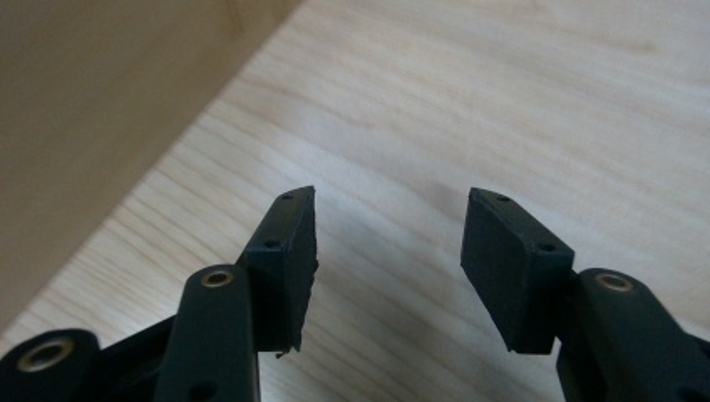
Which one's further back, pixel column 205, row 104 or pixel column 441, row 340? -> pixel column 205, row 104
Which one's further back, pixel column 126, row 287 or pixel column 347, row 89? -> pixel column 347, row 89
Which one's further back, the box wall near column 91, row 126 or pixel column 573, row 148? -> pixel column 573, row 148
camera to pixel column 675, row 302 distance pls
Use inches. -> 4.5 inches
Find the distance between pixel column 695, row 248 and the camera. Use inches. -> 4.7 inches
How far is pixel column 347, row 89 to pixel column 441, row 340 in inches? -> 3.8 inches
